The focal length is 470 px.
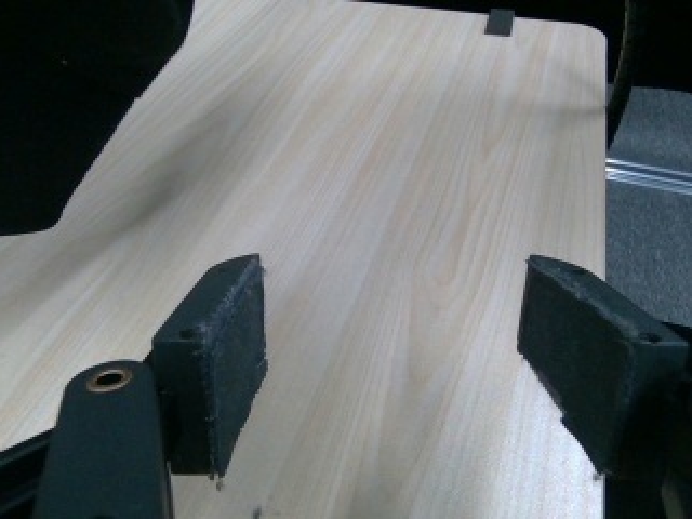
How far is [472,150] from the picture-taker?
28.4 cm

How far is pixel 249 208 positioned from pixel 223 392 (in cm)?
19.0

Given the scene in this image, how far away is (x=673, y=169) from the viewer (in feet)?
4.260

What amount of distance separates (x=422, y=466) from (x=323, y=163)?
18.0 cm

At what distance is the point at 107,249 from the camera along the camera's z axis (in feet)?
0.794

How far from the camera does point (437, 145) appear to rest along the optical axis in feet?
0.947

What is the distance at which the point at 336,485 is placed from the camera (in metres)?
0.162

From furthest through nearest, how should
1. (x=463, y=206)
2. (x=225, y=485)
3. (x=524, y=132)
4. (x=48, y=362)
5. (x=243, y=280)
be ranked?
(x=524, y=132) > (x=463, y=206) > (x=48, y=362) > (x=225, y=485) > (x=243, y=280)

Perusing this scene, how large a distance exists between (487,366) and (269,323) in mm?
94

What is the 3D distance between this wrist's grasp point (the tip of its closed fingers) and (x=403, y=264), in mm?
115

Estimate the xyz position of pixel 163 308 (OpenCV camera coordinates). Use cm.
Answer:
(-8.4, 2.2, 21.6)

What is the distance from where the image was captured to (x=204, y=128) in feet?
1.022

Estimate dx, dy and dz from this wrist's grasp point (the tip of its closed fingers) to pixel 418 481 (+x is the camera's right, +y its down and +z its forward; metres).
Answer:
(0.014, 0.069, 0.049)

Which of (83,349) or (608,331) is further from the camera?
(83,349)

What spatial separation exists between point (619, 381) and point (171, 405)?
0.068 meters

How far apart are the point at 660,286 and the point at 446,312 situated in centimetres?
106.2

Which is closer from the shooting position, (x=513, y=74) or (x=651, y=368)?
(x=651, y=368)

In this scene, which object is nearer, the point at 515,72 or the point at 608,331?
the point at 608,331

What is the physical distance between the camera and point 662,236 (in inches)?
44.73

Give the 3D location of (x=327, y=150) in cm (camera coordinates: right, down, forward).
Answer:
(-1.1, -6.7, 29.0)

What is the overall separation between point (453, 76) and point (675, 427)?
31.9 centimetres

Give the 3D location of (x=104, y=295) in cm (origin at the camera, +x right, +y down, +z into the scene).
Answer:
(-11.4, 1.7, 22.2)

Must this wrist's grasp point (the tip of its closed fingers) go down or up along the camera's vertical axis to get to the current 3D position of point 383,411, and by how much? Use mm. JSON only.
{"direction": "down", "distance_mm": 51}

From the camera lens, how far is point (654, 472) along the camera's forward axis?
0.072 metres

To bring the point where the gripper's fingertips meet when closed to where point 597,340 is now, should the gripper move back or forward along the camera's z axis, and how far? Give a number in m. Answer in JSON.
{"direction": "back", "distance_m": 0.037}

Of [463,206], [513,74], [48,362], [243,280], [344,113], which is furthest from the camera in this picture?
[513,74]

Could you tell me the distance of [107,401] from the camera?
0.064 metres
